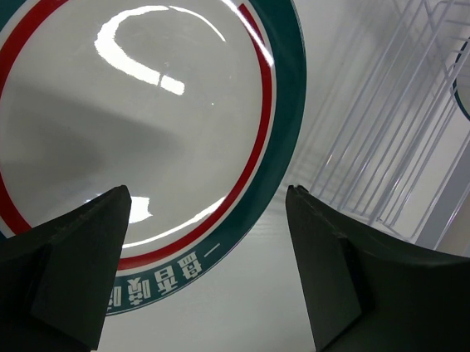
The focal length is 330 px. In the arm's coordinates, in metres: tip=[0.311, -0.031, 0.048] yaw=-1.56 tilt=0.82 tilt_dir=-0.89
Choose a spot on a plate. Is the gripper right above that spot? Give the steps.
Plate: at (126, 110)
Going straight down, the gripper lands at: (156, 162)
Error right in the image ~ -0.014 m
Error up in the image ~ 0.032 m
Image right, in the arm's axes = (cos(yaw), sin(yaw)) = (cos(-1.56), sin(-1.56)) = (0.011, -1.000)
Image up, in the arm's axes = (-sin(yaw), cos(yaw)) = (1.000, 0.011)
Move = error right * image right + error up * image up = -0.014 * (0.011, -1.000) + 0.032 * (1.000, 0.011) = (0.032, 0.014) m
New position = tip + move = (0.311, -0.031) + (0.032, 0.014) = (0.343, -0.017) m
Distance to move = sqrt(0.032**2 + 0.014**2) = 0.035 m
Lined up (within 0.02 m)? 0.035 >= 0.02, so no
